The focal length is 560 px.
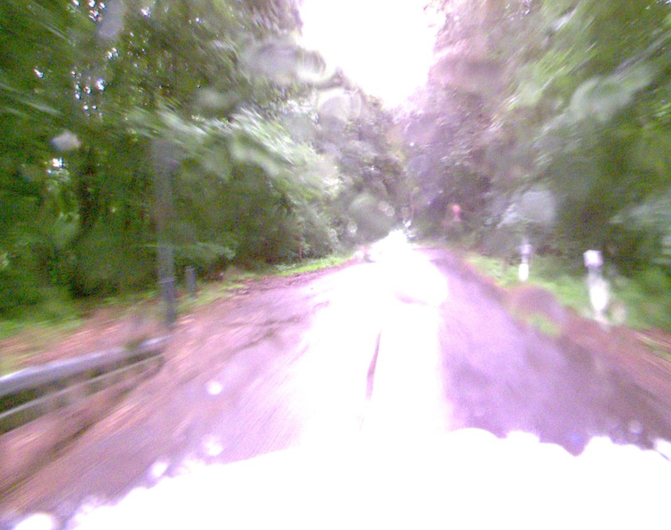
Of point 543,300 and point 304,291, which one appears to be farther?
point 304,291

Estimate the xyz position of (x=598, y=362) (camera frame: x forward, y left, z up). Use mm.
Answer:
(7759, -3859, -1426)

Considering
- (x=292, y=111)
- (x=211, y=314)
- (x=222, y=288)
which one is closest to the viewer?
(x=211, y=314)

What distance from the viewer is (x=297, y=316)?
11.0 metres

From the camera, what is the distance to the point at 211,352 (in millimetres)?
8018

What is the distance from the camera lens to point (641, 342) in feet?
21.9

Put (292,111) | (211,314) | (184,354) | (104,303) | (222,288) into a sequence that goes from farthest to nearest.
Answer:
(292,111) → (222,288) → (104,303) → (211,314) → (184,354)

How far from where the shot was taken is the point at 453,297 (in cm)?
1283

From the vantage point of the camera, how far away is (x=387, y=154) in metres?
65.8

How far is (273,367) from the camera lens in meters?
6.78

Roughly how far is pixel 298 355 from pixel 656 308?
5974 mm

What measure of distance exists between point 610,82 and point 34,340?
31.6 ft

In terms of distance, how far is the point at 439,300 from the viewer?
489 inches

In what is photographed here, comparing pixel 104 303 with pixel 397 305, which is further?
pixel 104 303

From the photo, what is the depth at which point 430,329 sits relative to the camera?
28.5 ft

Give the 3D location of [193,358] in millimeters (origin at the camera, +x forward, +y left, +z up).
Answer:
(7642, 1716, -1151)

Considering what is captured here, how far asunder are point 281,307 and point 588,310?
6.65 metres

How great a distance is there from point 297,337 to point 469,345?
2580 mm

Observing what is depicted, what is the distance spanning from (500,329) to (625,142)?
10834 millimetres

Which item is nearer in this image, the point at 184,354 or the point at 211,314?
the point at 184,354

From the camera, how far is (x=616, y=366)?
5881mm

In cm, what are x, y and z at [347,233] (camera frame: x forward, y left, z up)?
(5468, -145, 304)

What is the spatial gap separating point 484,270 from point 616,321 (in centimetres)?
1287
